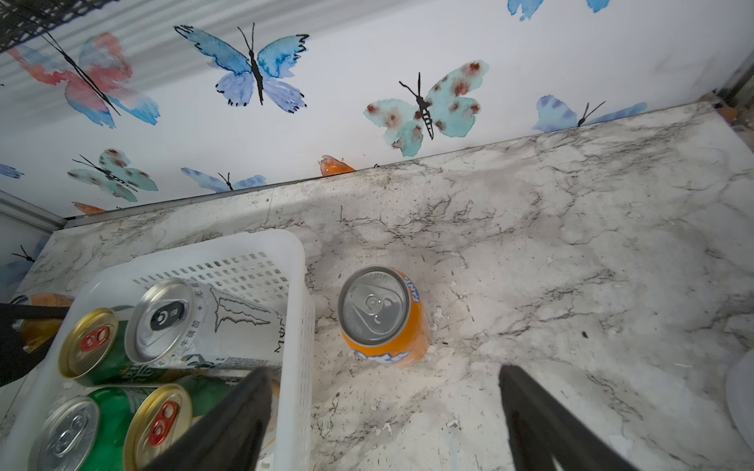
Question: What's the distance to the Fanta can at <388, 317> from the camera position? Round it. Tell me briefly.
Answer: 18 centimeters from the camera.

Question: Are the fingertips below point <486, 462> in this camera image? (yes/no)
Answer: No.

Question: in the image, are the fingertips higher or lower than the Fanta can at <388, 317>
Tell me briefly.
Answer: In the image, the fingertips appear lower than the Fanta can at <388, 317>.

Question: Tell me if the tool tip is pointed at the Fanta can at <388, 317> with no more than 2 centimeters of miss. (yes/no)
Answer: No

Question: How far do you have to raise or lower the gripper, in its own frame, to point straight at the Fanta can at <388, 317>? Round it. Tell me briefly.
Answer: It's 4 centimeters down in the gripper's frame.

